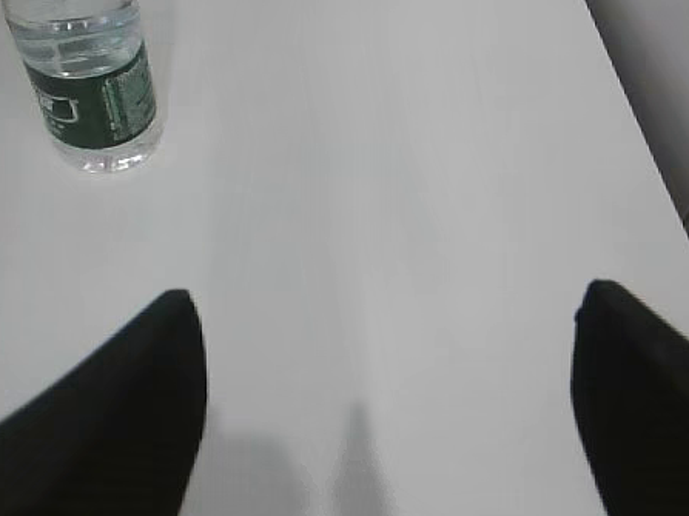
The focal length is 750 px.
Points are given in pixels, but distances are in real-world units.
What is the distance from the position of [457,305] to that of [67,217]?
0.209m

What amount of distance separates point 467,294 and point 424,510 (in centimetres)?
11.1

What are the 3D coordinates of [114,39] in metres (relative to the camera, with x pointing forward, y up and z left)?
(0.357, 0.103, 0.107)

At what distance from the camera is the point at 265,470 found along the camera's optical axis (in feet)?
1.133

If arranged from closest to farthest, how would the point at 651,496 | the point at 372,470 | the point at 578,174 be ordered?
the point at 651,496 < the point at 372,470 < the point at 578,174

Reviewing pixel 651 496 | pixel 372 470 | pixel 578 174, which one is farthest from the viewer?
pixel 578 174

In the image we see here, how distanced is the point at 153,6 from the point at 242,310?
0.777 ft

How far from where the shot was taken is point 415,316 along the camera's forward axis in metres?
0.389

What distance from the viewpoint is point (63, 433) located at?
0.083m

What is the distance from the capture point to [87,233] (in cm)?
40.5

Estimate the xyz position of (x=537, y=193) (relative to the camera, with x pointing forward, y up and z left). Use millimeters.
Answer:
(437, 38, -113)

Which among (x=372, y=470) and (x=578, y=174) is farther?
(x=578, y=174)

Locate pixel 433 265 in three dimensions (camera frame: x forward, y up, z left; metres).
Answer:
(0.406, -0.004, -0.048)

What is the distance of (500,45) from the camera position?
0.506 meters

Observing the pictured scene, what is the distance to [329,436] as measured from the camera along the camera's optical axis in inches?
13.96

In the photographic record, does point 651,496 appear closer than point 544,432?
Yes

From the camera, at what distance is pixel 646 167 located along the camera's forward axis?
17.91 inches

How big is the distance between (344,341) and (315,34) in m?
0.226

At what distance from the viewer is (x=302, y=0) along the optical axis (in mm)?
517

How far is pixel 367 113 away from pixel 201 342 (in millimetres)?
359

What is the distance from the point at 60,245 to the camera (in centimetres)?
40.1

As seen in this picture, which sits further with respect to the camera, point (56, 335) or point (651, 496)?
point (56, 335)

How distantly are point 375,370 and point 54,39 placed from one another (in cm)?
21.2
